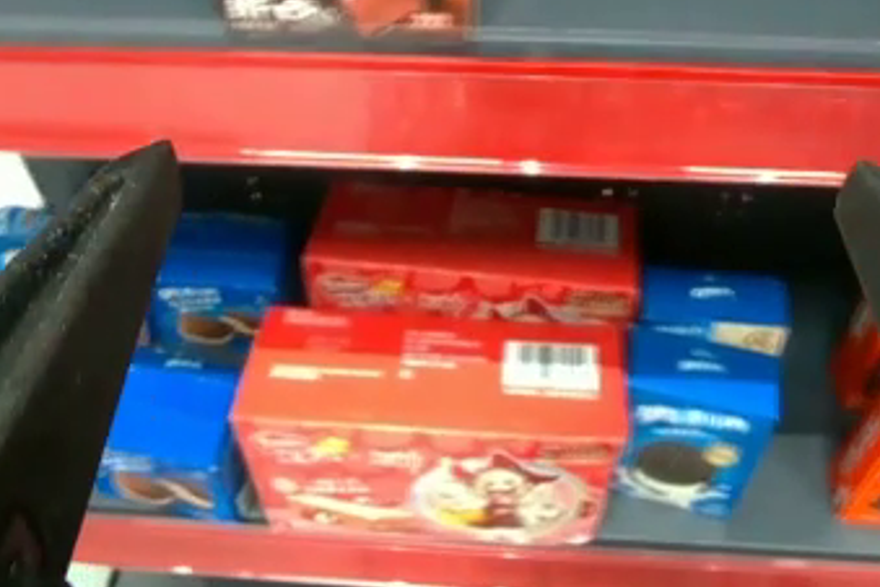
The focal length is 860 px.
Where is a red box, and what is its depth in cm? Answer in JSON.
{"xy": [432, 427], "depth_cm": 49.3}
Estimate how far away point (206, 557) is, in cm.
59.9
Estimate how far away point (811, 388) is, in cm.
66.0
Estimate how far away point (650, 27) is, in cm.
30.0
